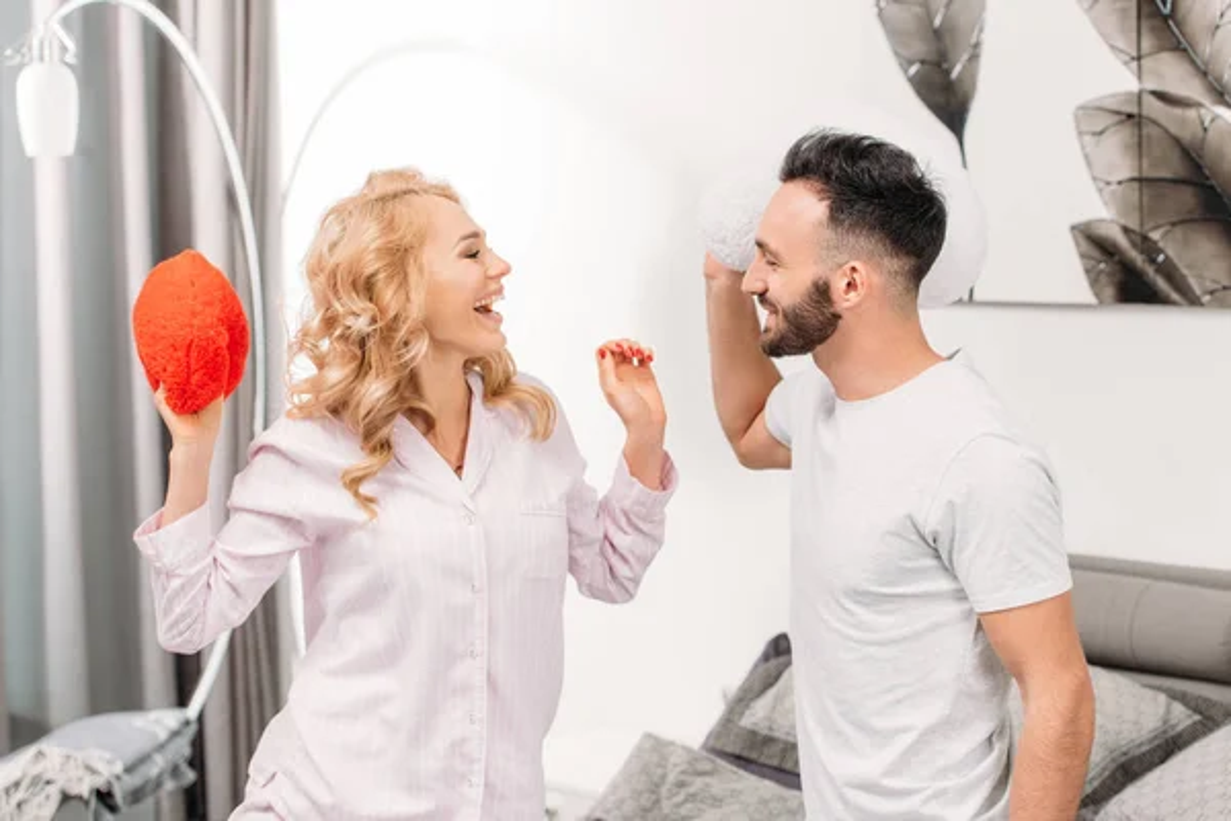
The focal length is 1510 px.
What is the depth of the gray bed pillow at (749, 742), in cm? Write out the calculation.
Edges: (781, 632), (793, 788)
Real size ≈ 28.8 cm
Apparent size = sqrt((793 - 781)^2 + (788 - 632)^2) = 156 px
Depth = focal length * real size / apparent size = 1510 * 28.8 / 156 = 278.8 cm
